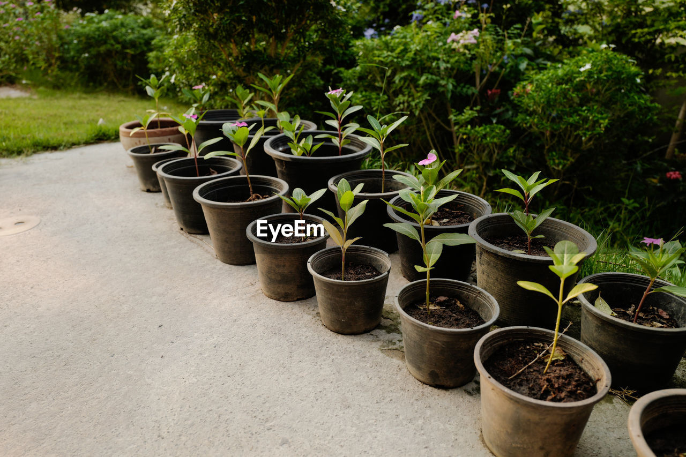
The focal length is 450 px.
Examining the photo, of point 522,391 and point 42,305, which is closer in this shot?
point 522,391

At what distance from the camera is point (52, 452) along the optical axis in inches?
55.1

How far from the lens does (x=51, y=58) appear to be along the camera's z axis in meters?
7.35

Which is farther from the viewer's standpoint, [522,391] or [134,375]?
[134,375]

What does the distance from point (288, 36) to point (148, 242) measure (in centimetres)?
204

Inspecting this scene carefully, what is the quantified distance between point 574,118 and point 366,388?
239 cm

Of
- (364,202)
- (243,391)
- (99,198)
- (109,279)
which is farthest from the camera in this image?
(99,198)

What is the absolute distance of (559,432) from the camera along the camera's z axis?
4.09 ft

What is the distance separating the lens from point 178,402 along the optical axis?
5.19 feet

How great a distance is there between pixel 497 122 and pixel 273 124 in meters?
1.76

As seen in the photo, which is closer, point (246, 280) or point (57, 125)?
point (246, 280)

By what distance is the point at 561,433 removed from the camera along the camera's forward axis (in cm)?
125

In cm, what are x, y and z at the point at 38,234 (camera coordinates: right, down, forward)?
(-190, 4, 282)

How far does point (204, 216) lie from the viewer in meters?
2.73

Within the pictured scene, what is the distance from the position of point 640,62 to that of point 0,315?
5.02m

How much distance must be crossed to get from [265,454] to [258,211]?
50.8 inches

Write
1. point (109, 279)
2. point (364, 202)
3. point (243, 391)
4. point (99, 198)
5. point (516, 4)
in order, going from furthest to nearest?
point (516, 4) → point (99, 198) → point (109, 279) → point (364, 202) → point (243, 391)

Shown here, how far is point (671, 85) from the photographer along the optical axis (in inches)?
159

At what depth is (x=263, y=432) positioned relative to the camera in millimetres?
1462

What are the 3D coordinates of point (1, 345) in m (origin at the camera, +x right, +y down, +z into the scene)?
(-1.42, 0.48, 1.88)

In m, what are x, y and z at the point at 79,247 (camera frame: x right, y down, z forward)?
(-1.56, 0.11, 2.69)

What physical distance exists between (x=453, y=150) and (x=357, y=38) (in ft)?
6.18

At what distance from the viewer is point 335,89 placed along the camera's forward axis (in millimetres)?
4445
